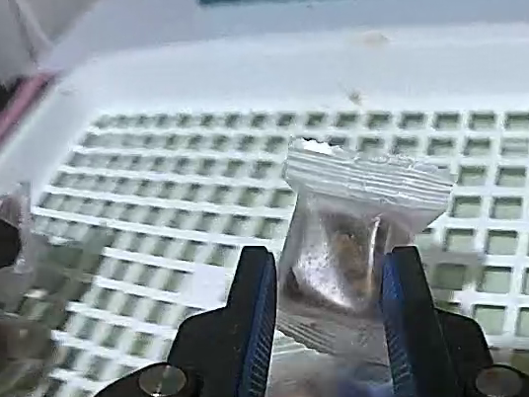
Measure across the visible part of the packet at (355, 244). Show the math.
True span: about 4.9 cm
Endpoints: (335, 356), (372, 156)
Span in the image = sqrt((372 - 335)^2 + (356 - 156)^2) = 203 px
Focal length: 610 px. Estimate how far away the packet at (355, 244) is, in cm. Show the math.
Distance = focal length * true span / span in the image = 610 * 4.9 / 203 = 14.7 cm
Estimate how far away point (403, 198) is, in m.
0.14
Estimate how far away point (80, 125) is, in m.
0.35
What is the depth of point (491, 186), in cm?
22.9
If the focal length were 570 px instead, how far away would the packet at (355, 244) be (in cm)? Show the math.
Distance = focal length * true span / span in the image = 570 * 4.9 / 203 = 13.8 cm
